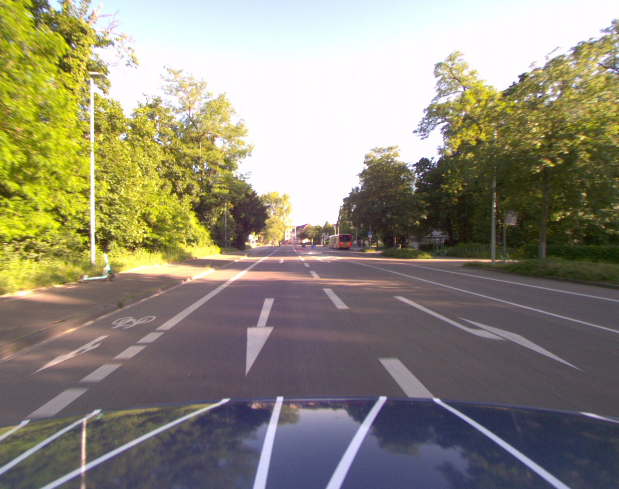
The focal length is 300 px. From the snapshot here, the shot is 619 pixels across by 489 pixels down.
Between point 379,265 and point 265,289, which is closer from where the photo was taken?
point 265,289

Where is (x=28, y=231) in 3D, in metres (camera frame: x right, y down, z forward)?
(-8.88, -0.40, 8.76)

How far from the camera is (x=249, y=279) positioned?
1346cm

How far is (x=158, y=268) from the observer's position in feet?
54.1

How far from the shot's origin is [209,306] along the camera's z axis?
7980 millimetres

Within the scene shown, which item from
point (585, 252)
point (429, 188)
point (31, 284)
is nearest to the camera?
point (31, 284)

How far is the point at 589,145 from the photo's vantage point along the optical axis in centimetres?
1367

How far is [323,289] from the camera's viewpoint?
1051 centimetres

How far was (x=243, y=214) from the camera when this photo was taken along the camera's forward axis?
44387mm

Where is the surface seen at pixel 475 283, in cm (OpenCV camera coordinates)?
(644, 155, 1271)

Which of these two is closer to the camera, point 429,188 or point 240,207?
point 429,188

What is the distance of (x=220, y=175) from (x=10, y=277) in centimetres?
3017

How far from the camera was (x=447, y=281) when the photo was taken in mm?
13093

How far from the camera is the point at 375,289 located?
10726 mm

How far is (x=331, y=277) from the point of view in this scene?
1373cm

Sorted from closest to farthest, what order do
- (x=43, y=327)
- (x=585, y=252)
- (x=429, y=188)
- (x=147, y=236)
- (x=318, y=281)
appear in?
(x=43, y=327), (x=318, y=281), (x=147, y=236), (x=585, y=252), (x=429, y=188)

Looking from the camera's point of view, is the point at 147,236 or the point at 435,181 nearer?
the point at 147,236

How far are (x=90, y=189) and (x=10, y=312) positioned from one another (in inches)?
284

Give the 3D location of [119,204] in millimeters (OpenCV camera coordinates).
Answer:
(-10390, -2178, 15667)

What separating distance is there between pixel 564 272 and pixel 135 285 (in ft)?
58.8

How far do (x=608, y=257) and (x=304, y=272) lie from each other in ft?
83.1

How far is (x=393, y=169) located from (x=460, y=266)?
16.7m

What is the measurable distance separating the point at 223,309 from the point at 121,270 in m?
8.73
